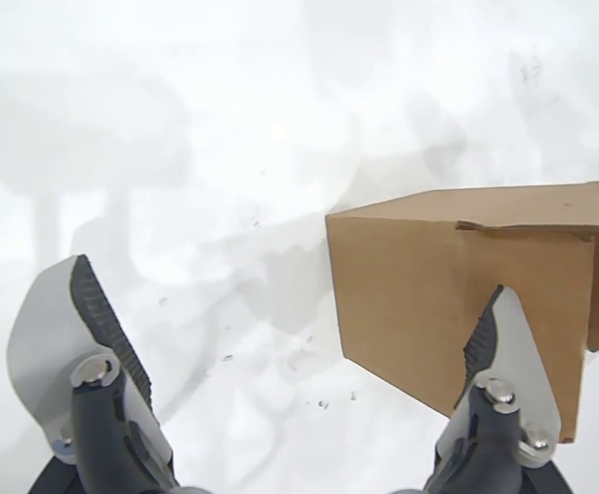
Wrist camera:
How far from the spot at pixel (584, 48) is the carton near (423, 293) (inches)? 10.9 inches.
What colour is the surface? White
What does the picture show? A cardboard box sits on a white, lightly marked surface, with two gripper fingers reaching in from the bottom of the view.
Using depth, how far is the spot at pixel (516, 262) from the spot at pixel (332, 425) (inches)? 5.8 inches.
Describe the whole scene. A brown cardboard box stands at the right on a glossy white surface with faint shadows and small dark marks. Two gripper fingers with dark ridged pads extend from the bottom edge, one at the left and one in front of the box.
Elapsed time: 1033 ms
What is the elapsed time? 1033 ms
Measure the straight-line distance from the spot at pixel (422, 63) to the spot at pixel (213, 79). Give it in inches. 4.7 inches.
